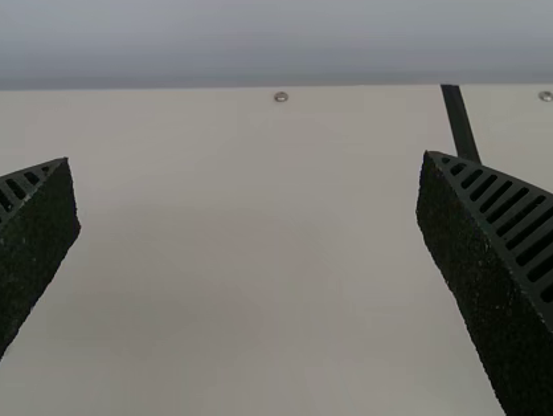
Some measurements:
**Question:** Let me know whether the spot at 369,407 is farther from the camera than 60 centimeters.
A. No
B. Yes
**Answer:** A.

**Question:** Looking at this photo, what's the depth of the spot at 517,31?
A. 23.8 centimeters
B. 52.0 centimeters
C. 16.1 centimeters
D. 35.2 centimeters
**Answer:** B.

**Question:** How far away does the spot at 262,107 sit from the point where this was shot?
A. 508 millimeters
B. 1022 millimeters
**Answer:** A.

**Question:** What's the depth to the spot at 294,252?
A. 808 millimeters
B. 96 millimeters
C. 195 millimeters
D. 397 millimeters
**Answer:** D.

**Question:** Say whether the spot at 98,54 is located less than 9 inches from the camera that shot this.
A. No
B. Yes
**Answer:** A.

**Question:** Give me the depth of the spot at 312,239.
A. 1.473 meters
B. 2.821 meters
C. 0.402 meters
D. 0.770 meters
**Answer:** C.

